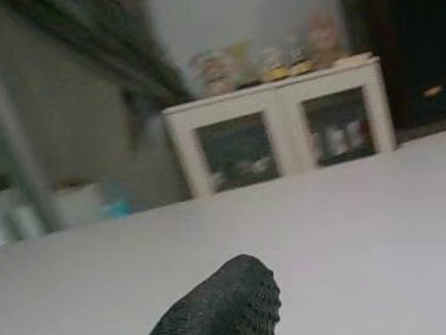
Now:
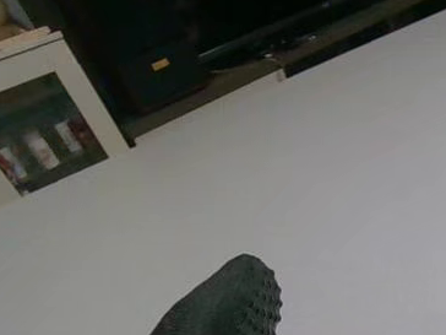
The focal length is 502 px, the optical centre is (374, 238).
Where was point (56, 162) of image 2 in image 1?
[344, 150]
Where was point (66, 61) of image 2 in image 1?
[372, 80]
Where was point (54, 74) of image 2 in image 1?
[361, 88]
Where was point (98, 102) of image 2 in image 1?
[384, 112]
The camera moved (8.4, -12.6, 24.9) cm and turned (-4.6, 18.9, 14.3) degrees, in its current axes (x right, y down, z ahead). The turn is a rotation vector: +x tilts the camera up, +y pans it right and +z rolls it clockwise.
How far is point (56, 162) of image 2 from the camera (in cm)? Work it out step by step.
Same point in image 1: (344, 150)
Lens distortion: small
Without the rotation = (344, 150) rotated by (4.6, -18.9, -14.3) degrees = (138, 132)
Parallax in x = 138 - 56 = 82 px
Pixels from centre = 138 - 374 = -236 px
Depth = (focal length * move right - pixels from centre * move ahead) / parallax = (502 * 8.4 - (-236) * 24.9) / 82 = (4216.8 - (-5876.4)) / 82 = 10093.2 / 82 = 123.1 cm
